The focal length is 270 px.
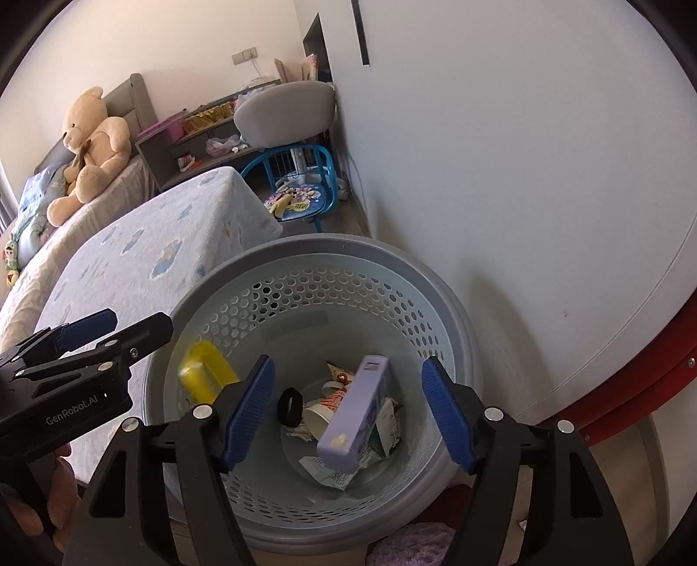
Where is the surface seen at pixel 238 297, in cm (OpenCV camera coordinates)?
(-11.6, 0.6, 26.6)

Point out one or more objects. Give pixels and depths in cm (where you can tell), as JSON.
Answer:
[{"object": "lilac carton", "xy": [355, 413]}, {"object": "grey perforated basket", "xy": [440, 304], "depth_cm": 19.1}]

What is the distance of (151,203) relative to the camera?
0.546 metres

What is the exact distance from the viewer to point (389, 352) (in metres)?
0.305

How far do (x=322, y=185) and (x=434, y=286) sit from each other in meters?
0.918

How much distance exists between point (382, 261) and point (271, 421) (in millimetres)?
288

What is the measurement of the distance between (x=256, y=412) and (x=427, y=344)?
0.174 meters

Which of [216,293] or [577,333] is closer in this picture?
[577,333]

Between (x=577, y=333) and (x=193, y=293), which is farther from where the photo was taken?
(x=193, y=293)

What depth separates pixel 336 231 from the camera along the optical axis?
1.021 m

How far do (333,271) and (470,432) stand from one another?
0.222 meters

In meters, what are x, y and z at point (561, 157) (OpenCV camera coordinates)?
(0.128, -0.081, 0.108)

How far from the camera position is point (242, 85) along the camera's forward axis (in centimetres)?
129.6

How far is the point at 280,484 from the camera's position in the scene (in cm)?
26.1

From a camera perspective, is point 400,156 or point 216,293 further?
point 400,156

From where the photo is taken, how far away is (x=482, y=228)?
23.3cm

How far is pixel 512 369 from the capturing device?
226 millimetres

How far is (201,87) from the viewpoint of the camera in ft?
4.005
